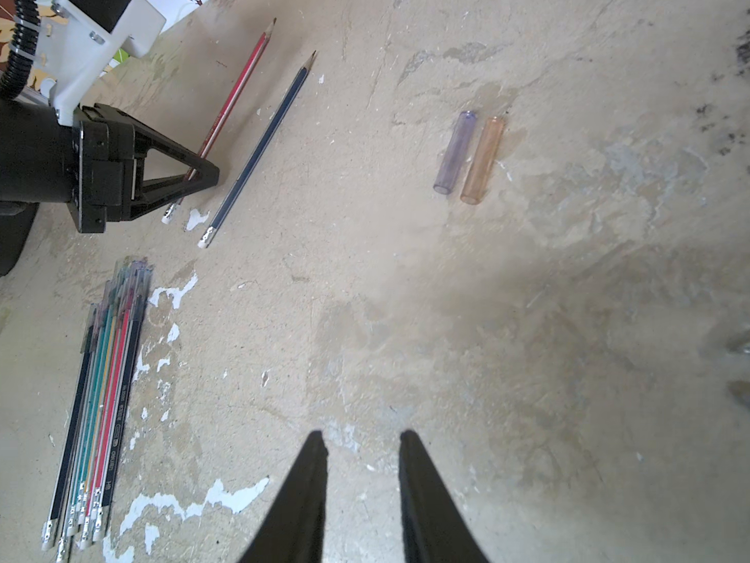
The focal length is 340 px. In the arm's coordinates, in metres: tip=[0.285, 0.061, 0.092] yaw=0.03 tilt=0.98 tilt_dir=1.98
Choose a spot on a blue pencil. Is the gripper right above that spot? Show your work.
Blue pencil: pixel (263, 139)
Where the gripper would land: (447, 439)
Gap right in the picture ~ -0.137 m
Gap up in the picture ~ 0.211 m
Picture right, in the arm's axes = (cos(yaw), sin(yaw)) = (cos(0.03), sin(0.03)) = (1.000, 0.030)
Picture up, in the arm's axes = (-sin(yaw), cos(yaw)) = (-0.030, 1.000)
Move = gap right * picture right + gap up * picture up = -0.137 * (1.000, 0.030) + 0.211 * (-0.030, 1.000) = (-0.143, 0.207) m
Target = tip + move = (0.285, 0.061) + (-0.143, 0.207) = (0.142, 0.268) m
Distance to move = sqrt((-0.143)**2 + 0.207**2) = 0.252 m
Lined up (within 0.02 m)? 0.252 >= 0.02, so no
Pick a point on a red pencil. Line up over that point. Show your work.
Red pencil: pixel (236, 92)
Where the gripper would land: (447, 439)
Gap right in the picture ~ -0.177 m
Gap up in the picture ~ 0.278 m
Picture right, in the arm's axes = (cos(yaw), sin(yaw)) = (cos(0.03), sin(0.03)) = (1.000, 0.030)
Picture up, in the arm's axes = (-sin(yaw), cos(yaw)) = (-0.030, 1.000)
Move = gap right * picture right + gap up * picture up = -0.177 * (1.000, 0.030) + 0.278 * (-0.030, 1.000) = (-0.185, 0.273) m
Target = tip + move = (0.285, 0.061) + (-0.185, 0.273) = (0.100, 0.334) m
Distance to move = sqrt((-0.185)**2 + 0.273**2) = 0.330 m
Lined up to begin with (within 0.02 m)? 0.330 >= 0.02, so no
